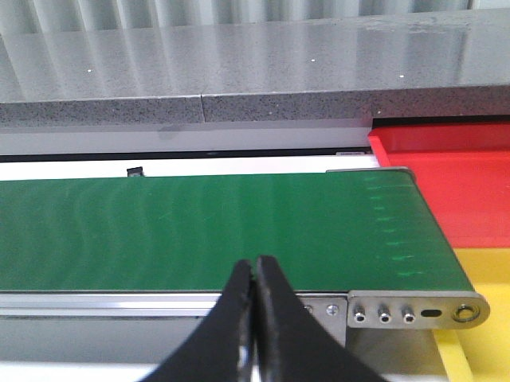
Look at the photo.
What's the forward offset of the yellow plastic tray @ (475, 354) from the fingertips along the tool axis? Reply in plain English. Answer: The remaining forward travel before the fingers are even with the yellow plastic tray is 11.4 cm.
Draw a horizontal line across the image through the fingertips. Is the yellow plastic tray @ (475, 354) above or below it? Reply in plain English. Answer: In the image, the yellow plastic tray @ (475, 354) is below the fingertips.
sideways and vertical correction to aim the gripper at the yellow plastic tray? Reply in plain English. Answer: In the plane normal to the approach direction, the tool must move to align with the yellow plastic tray by 14.8 cm to the right and 13.4 cm down.
